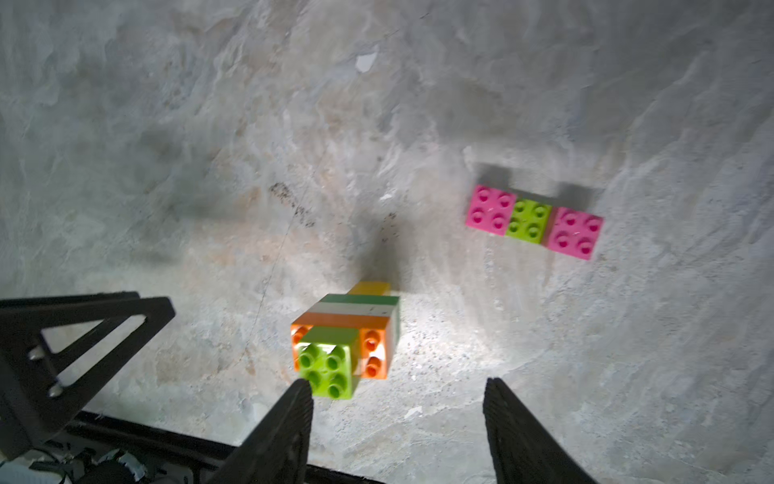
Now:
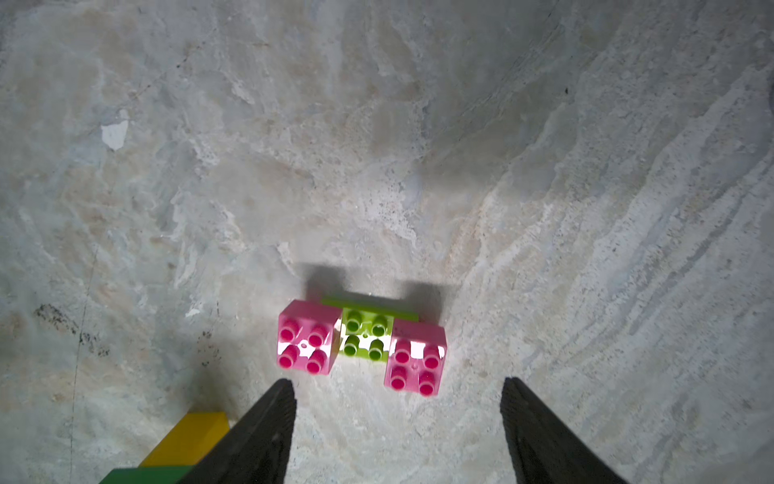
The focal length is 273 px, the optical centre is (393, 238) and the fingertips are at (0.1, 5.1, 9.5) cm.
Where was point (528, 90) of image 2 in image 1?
[678, 41]
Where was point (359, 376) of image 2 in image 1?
[507, 261]
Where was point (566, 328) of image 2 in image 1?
[692, 233]
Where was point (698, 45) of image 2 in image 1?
out of view
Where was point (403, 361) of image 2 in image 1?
[569, 225]
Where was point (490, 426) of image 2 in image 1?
[614, 319]
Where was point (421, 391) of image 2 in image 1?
[582, 251]
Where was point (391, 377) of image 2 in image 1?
[555, 238]
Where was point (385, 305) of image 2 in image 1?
[541, 200]
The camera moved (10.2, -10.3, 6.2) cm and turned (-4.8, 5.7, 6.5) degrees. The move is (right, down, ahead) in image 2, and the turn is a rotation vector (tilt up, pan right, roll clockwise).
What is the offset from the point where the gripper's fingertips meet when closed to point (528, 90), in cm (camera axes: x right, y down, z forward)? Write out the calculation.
In image 1: (678, 41)
Lens distortion: small, but non-square pixels can throw off triangulation
Depth ≈ 14.9 cm
Right of the camera ≈ 7.3 cm
Down from the camera ≈ -7.5 cm
From the fingertips = (right, down, depth) − fingertips = (7.3, -7.5, 14.9) − (0.1, 5.1, 9.5) = (7.2, -12.6, 5.4) cm
Between the fingers? no
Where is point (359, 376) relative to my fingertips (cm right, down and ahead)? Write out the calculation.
In image 1: (507, 261)
Lens distortion: small
Without the rotation = (507, 261) rotated by (4.8, -5.7, -6.5) degrees = (477, 227)
Disparity in y = 227 − 376 = -149 px
Pixels from centre = 227 − 238 = -11 px
Depth = (focal length × move down − pixels from centre × move ahead) ÷ disparity = (273 × (-10.3) − (-11) × 6.2) ÷ (-149) = (-2811.9 − (-68.2)) ÷ (-149) = -2743.7 ÷ (-149) = 18.4 cm
Right of the camera ≈ -2.3 cm
Down from the camera ≈ 8.7 cm
From the fingertips = (right, down, depth) − fingertips = (-2.3, 8.7, 18.4) − (0.1, 5.1, 9.5) = (-2.4, 3.6, 8.9) cm
Between the fingers? no
